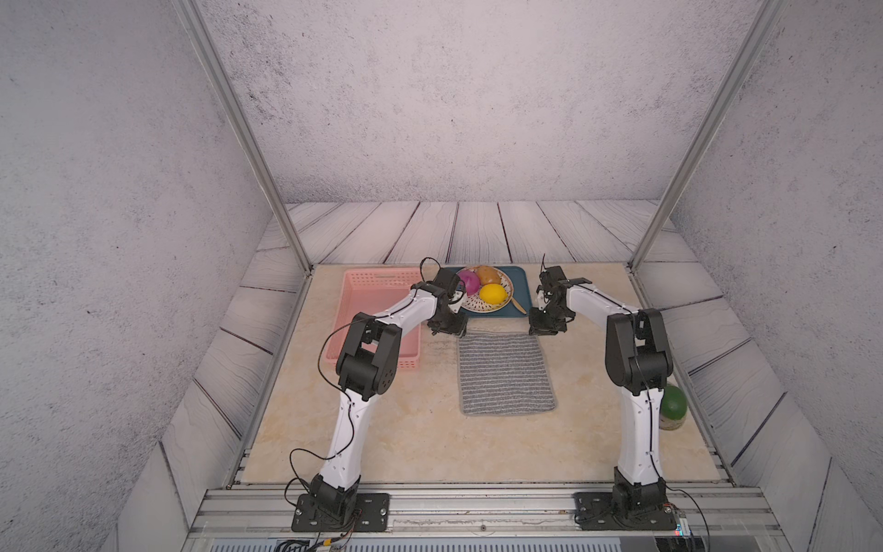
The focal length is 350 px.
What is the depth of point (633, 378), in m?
0.59
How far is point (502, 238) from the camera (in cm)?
118.4
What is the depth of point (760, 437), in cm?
77.6
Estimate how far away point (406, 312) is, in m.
0.68
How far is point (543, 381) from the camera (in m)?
0.94
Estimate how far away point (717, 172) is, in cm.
88.8
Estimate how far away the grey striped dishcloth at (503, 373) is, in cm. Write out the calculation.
Edges: (459, 373), (547, 373)
True span ≈ 24.5 cm
Span in pixels = 547 - 459 = 88 px
Distance from the camera = focal length · true span / span in pixels = 350 · 24.5 / 88 = 97.4 cm
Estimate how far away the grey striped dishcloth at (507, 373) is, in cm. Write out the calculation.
Edges: (507, 331), (507, 415)
True span ≈ 24.5 cm
Span in pixels = 415 - 331 = 84 px
Distance from the camera = focal length · true span / span in pixels = 350 · 24.5 / 84 = 102.1 cm
